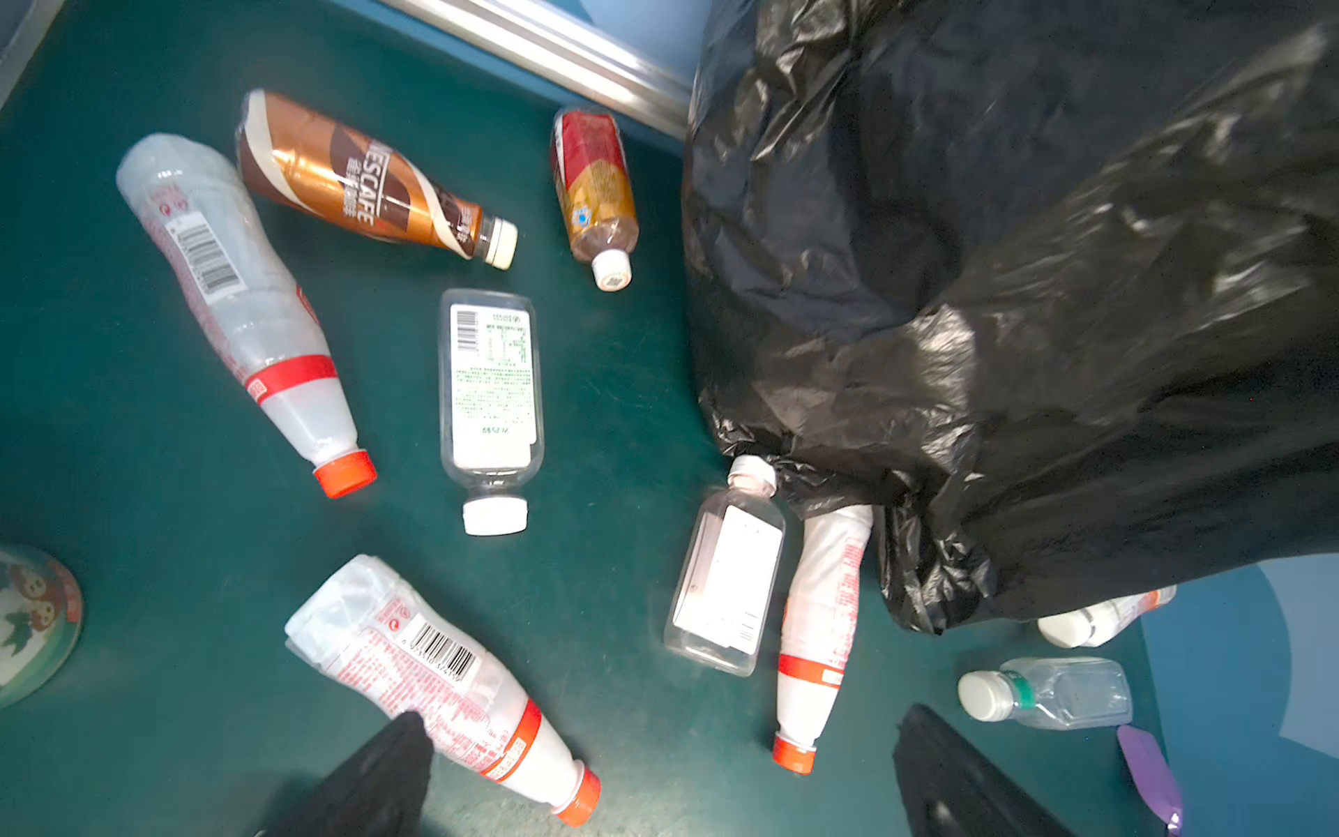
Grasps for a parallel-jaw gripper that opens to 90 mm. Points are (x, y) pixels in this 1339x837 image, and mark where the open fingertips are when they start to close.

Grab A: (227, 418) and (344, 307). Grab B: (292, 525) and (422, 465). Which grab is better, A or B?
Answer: A

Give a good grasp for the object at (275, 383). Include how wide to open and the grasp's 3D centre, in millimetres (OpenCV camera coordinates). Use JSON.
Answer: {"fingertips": [[174, 319], [317, 278]], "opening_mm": 74, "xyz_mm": [-249, -86, 282]}

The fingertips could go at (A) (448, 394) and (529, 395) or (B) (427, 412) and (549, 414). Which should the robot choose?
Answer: B

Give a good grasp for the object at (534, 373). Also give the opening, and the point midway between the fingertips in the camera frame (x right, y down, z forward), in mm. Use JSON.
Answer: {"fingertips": [[424, 419], [552, 418]], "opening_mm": 86, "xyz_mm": [-122, -20, 336]}

